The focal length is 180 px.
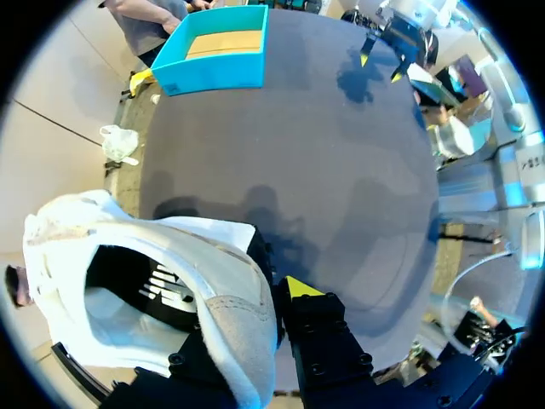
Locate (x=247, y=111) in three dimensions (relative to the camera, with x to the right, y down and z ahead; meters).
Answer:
(-0.063, -0.260, 0.429)

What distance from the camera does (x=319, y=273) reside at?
417mm

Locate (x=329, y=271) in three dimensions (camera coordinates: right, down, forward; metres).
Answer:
(0.148, 0.158, 0.418)

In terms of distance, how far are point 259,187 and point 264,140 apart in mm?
121

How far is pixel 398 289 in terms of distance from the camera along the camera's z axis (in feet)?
1.388

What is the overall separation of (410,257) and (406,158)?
1.035ft

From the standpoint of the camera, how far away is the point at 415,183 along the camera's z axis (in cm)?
44.1

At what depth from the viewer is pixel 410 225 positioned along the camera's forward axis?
17.05 inches

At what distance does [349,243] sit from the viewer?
0.423 meters

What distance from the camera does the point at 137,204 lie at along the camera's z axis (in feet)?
1.340

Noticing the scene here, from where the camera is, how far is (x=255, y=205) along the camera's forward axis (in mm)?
418

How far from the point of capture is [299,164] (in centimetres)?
42.7

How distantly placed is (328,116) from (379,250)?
1.306 feet

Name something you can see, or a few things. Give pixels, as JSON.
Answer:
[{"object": "white fabric sneaker", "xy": [171, 256]}]

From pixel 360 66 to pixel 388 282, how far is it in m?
0.765
